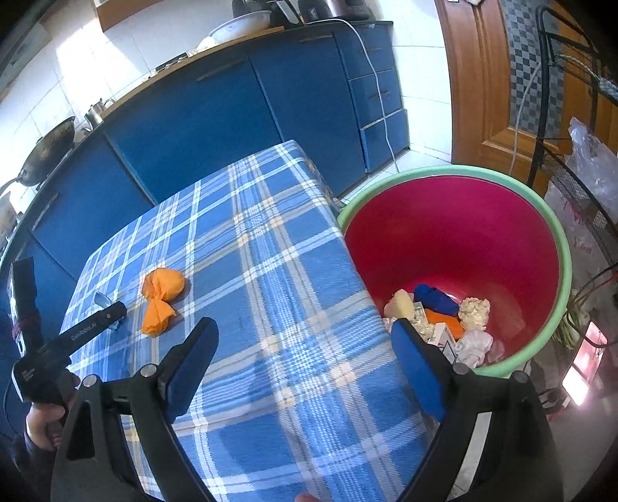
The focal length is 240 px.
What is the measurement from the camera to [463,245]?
29.5 centimetres

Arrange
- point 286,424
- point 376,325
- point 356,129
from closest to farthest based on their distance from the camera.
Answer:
point 286,424 < point 376,325 < point 356,129

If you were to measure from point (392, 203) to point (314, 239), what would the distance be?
13.6 cm

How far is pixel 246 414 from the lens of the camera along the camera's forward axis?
0.395 feet

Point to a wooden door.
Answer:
[487,77]

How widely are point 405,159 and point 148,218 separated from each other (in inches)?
49.51

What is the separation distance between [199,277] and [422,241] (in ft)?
0.978

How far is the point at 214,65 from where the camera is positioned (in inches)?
18.61

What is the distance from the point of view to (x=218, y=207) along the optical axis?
29.1cm

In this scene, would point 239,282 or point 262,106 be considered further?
point 262,106

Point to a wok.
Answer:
(46, 155)

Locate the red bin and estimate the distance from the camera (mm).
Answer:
(456,239), 296 mm

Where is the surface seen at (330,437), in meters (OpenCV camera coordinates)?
(0.013, 0.098, 0.100)

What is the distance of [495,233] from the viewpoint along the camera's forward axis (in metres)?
0.237

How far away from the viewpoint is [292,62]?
602 mm

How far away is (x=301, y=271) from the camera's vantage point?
7.14 inches

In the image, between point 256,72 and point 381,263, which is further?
point 256,72

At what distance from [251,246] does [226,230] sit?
5.0 centimetres

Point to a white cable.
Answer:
(380, 96)

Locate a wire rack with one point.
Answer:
(579,174)

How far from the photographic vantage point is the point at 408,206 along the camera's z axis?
11.08 inches

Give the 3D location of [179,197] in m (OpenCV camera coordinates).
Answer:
(-0.226, -0.104, 0.372)
